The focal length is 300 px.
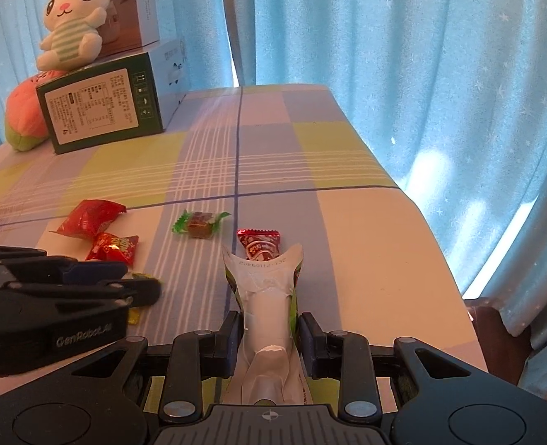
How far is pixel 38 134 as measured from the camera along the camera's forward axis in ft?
1.455

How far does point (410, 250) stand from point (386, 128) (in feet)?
1.689

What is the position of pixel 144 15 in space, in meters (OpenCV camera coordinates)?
(-0.230, -0.382, 0.438)

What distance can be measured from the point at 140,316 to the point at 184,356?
144mm

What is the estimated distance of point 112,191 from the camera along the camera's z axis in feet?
1.058

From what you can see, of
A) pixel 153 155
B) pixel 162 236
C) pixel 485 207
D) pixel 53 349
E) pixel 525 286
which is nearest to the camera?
pixel 53 349

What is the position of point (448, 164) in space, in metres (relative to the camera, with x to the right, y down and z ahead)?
(0.439, -0.154, 0.685)

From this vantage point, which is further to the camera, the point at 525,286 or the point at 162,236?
the point at 525,286

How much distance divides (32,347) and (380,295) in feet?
0.684

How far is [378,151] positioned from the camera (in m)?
0.706

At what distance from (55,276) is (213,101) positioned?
445 mm

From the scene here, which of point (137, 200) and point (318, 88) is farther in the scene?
point (318, 88)

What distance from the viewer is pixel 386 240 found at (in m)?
0.249

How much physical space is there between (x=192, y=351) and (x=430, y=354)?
0.223ft

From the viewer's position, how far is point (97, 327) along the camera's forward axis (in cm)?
12.0

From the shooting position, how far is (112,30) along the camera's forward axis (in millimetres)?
418

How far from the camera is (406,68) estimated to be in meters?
0.561

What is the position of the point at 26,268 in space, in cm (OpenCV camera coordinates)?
(-15.8, 2.6, 15.0)

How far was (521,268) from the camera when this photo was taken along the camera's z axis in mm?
815

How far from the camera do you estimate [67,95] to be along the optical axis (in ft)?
1.207

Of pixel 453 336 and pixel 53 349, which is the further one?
pixel 453 336

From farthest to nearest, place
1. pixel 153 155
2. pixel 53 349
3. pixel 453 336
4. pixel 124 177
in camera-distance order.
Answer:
1. pixel 153 155
2. pixel 124 177
3. pixel 453 336
4. pixel 53 349

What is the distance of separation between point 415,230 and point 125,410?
262 mm
